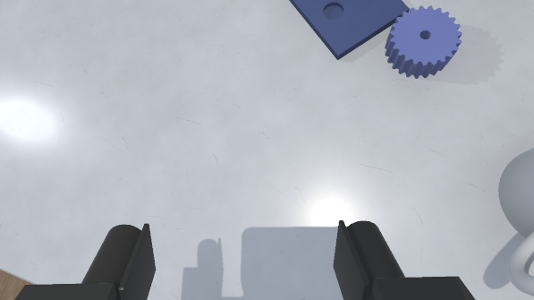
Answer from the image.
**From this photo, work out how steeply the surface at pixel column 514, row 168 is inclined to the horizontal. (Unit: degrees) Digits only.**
88

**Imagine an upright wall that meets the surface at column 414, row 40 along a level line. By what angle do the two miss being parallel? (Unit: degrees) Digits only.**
90

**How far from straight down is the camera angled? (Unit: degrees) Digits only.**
15

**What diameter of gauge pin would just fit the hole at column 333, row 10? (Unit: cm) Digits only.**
1.7

